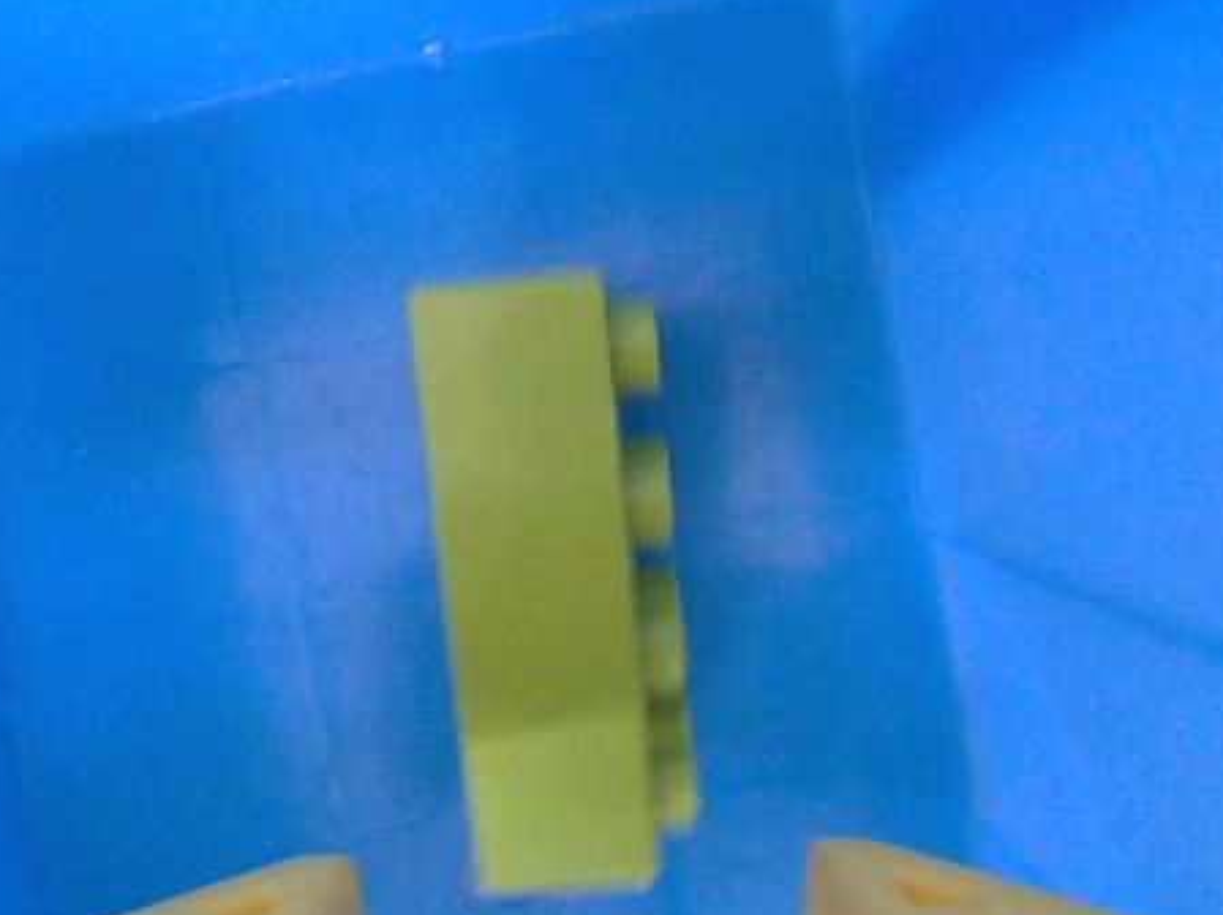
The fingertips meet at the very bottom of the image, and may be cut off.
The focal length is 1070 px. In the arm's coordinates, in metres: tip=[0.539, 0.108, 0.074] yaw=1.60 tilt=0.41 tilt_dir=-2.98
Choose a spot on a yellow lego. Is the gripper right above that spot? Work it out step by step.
Yellow lego: at (570, 654)
Where the gripper would land: (590, 825)
Gap right in the picture ~ -0.001 m
Gap up in the picture ~ 0.018 m
Picture right, in the arm's axes = (cos(yaw), sin(yaw)) = (cos(1.60), sin(1.60)) = (-0.029, 1.000)
Picture up, in the arm's axes = (-sin(yaw), cos(yaw)) = (-1.000, -0.029)
Move = gap right * picture right + gap up * picture up = -0.001 * (-0.029, 1.000) + 0.018 * (-1.000, -0.029) = (-0.018, -0.002) m
Target = tip + move = (0.539, 0.108) + (-0.018, -0.002) = (0.521, 0.106) m
Distance to move = sqrt((-0.018)**2 + (-0.002)**2) = 0.018 m
Lined up (within 0.02 m)? 0.018 < 0.02, so yes
